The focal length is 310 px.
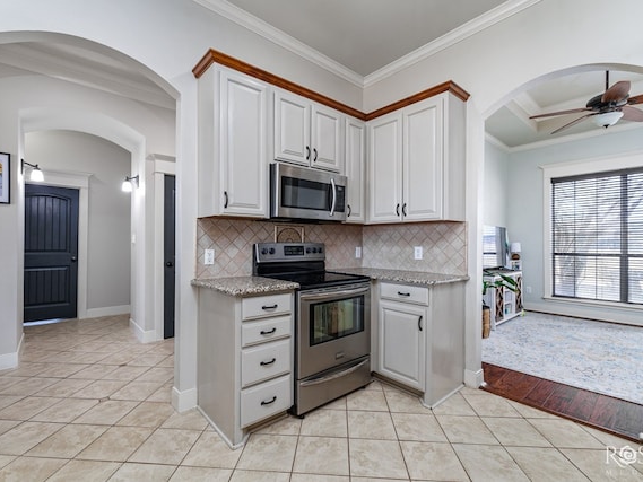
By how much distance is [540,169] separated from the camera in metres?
5.44

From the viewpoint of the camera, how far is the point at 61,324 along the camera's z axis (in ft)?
14.3

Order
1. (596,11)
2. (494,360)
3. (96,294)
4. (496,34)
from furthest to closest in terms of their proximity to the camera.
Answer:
(96,294) > (494,360) > (496,34) > (596,11)

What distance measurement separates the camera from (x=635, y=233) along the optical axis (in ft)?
15.1

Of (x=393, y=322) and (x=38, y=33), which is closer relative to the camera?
(x=38, y=33)

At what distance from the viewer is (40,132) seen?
4.34 meters

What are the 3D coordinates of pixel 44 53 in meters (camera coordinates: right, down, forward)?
(-2.43, -1.65, 2.72)

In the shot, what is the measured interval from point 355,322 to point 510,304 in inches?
141

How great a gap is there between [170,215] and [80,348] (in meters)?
1.75

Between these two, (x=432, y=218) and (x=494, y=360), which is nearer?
(x=432, y=218)

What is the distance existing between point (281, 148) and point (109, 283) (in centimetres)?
430

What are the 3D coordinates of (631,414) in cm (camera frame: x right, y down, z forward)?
(209, 118, 213)

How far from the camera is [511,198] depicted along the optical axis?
5.80 m

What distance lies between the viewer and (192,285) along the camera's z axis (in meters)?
2.21

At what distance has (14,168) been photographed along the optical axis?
9.45ft

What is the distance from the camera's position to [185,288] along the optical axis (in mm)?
2204

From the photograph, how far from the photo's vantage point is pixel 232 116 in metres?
2.13

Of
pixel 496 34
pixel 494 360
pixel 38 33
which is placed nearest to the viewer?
pixel 38 33

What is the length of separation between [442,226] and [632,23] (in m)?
1.68

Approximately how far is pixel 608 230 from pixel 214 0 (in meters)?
6.01

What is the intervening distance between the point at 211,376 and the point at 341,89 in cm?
295

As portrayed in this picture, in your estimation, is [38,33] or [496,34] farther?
[496,34]

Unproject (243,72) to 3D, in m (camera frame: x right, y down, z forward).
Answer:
(-0.54, -1.17, 2.17)
